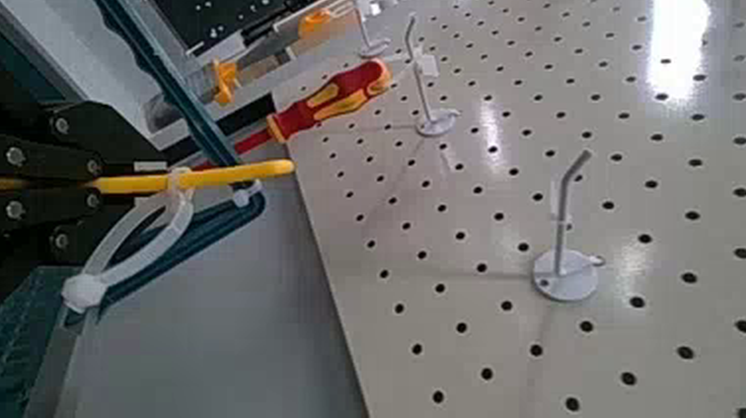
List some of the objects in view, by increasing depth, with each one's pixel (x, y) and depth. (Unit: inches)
- white zip tie: [241, 198], 9.0 in
- white metal hook: [561, 275], 9.5 in
- red and yellow screwdriver: [348, 91], 12.4 in
- white metal hook: [435, 123], 14.6 in

